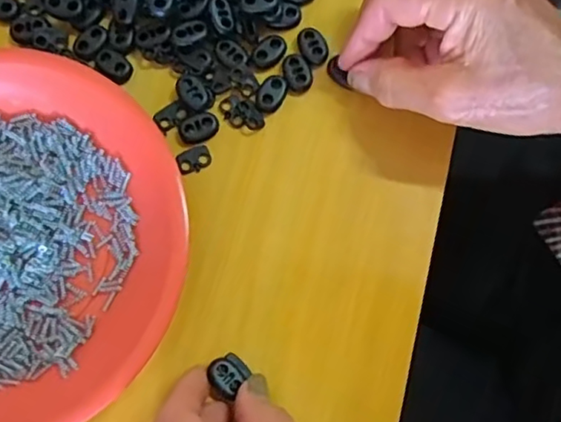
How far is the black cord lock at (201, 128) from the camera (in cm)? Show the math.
Edges: (178, 135), (218, 121)
True size: about 2.3 cm
Apparent size = sqrt((218 - 178)^2 + (135 - 121)^2) = 42 px
Focal length: about 590 px
Depth = focal length * true size / apparent size = 590 * 2.3 / 42 = 32.3 cm
